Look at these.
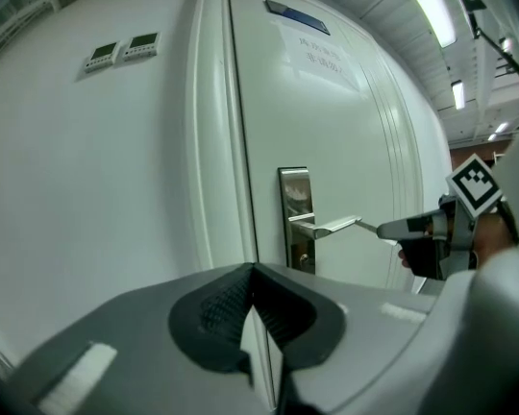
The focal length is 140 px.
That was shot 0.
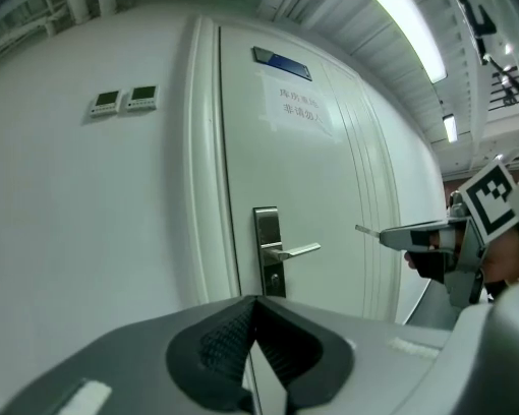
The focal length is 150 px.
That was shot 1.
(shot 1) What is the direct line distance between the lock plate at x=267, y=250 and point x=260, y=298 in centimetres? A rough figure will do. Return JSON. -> {"answer_cm": 29}
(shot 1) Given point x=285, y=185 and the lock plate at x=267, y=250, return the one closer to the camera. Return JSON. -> {"answer": "lock plate at x=267, y=250"}
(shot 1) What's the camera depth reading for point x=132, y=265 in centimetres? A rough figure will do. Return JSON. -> {"answer_cm": 27}
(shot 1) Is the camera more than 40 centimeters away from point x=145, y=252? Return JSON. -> {"answer": false}
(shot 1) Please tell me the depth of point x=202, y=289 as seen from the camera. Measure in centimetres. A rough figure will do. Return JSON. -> {"answer_cm": 30}
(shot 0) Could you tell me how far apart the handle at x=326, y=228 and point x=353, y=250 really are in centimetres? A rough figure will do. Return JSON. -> {"answer_cm": 20}
